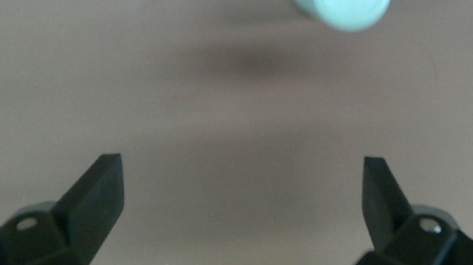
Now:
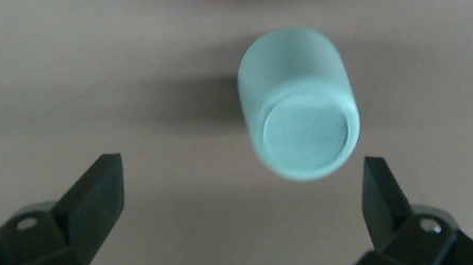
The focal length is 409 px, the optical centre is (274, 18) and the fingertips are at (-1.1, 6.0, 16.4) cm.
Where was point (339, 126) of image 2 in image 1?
out of view
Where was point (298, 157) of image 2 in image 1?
[349, 7]
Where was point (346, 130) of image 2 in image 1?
out of view
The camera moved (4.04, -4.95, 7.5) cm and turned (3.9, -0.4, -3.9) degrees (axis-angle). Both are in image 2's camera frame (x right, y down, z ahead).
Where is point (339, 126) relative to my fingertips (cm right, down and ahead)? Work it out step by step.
Same point in image 1: out of view, so can't triangulate
Estimated depth ≈ 20.4 cm
Right of the camera = (x - centre x) · depth / focal length = (339 - 274) · 20.4 / 409 = 3.2 cm
Down from the camera = (y - centre y) · depth / focal length = (126 - 18) · 20.4 / 409 = 5.4 cm
From the fingertips = (right, down, depth) - fingertips = (3.2, 5.4, 20.4) - (-1.1, 6.0, 16.4) = (4.3, -0.6, 4.0) cm
Between the fingers? no
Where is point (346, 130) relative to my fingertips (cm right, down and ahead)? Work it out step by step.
Same point in image 1: out of view, so can't triangulate
Estimated depth ≈ 20.4 cm
Right of the camera = (x - centre x) · depth / focal length = (346 - 274) · 20.4 / 409 = 3.6 cm
Down from the camera = (y - centre y) · depth / focal length = (130 - 18) · 20.4 / 409 = 5.6 cm
From the fingertips = (right, down, depth) - fingertips = (3.6, 5.6, 20.4) - (-1.1, 6.0, 16.4) = (4.7, -0.4, 4.0) cm
Between the fingers? no
